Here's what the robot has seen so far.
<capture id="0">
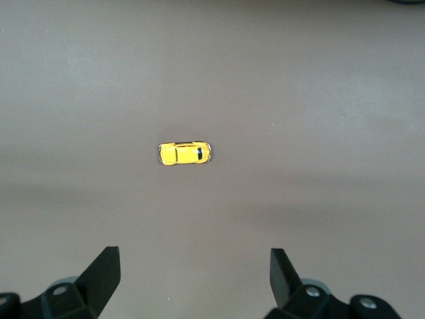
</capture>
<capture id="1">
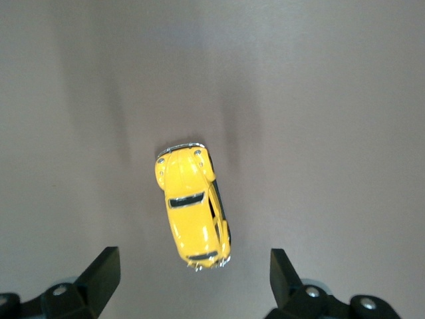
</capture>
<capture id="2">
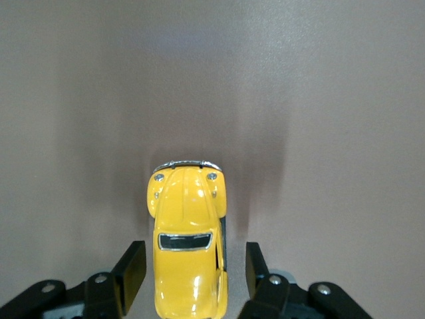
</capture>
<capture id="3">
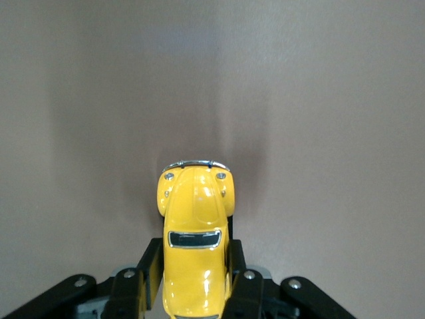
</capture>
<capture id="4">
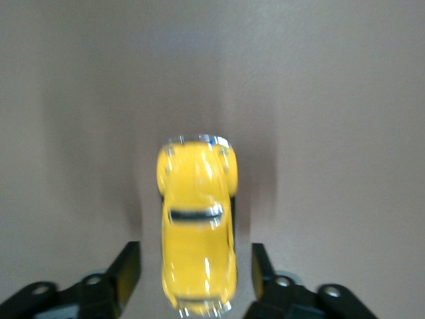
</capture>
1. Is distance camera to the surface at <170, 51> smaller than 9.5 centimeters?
no
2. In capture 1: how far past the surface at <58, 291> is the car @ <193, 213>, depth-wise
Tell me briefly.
Estimated 9.2 centimeters.
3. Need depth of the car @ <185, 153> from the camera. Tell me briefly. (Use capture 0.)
I'd say 53.6 centimeters.
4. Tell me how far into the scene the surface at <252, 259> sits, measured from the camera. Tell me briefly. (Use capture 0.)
Looks like 60.9 centimeters.
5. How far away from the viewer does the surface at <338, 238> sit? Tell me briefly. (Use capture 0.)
59.8 centimeters or so.
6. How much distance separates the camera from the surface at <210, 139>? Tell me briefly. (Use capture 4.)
I'd say 15.6 centimeters.
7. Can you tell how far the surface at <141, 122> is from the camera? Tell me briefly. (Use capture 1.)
It's about 21.6 centimeters away.
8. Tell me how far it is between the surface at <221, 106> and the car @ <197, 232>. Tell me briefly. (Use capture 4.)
They're about 7.4 centimeters apart.
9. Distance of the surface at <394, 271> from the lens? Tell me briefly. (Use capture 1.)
Roughly 22.8 centimeters from the viewpoint.
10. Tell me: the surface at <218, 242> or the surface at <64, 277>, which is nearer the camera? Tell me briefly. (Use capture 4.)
The surface at <218, 242>.
